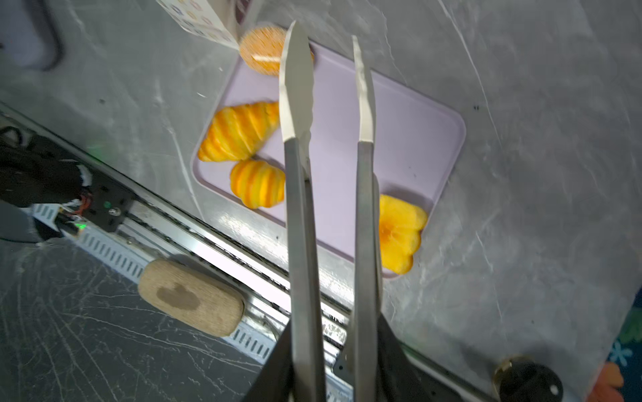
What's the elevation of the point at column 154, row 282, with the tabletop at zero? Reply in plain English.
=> Relative to the tabletop, the height of the point at column 154, row 282 is 40 mm.
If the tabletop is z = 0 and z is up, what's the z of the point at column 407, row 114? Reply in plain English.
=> The point at column 407, row 114 is 0 mm above the tabletop.
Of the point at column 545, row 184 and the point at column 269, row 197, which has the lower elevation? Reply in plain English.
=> The one that's lower is the point at column 545, row 184.
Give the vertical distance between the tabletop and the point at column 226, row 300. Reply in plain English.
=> The point at column 226, row 300 is 34 mm above the tabletop.
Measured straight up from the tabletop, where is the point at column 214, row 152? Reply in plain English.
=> Relative to the tabletop, the height of the point at column 214, row 152 is 36 mm.
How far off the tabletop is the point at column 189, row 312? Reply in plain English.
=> Relative to the tabletop, the height of the point at column 189, row 312 is 44 mm.
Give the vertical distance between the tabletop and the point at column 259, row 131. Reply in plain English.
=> The point at column 259, row 131 is 31 mm above the tabletop.
